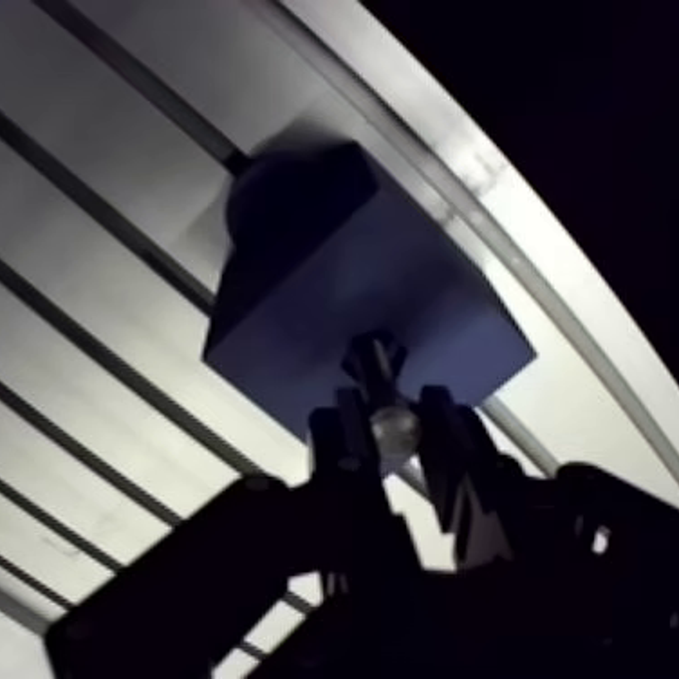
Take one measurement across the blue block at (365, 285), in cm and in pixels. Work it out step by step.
Real size: about 7.6 cm
Endpoints: (252, 399), (432, 219)
Size in pixels = sqrt((432 - 252)^2 + (399 - 219)^2) = 255 px
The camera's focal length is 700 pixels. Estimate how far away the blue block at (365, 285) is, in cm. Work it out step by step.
Distance from the camera = focal length * real size / size in pixels = 700 * 7.6 / 255 = 20.9 cm
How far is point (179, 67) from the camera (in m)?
0.234
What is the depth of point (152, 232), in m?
0.264
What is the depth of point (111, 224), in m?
0.269
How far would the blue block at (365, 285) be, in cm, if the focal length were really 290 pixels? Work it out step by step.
Distance from the camera = focal length * real size / size in pixels = 290 * 7.6 / 255 = 8.6 cm
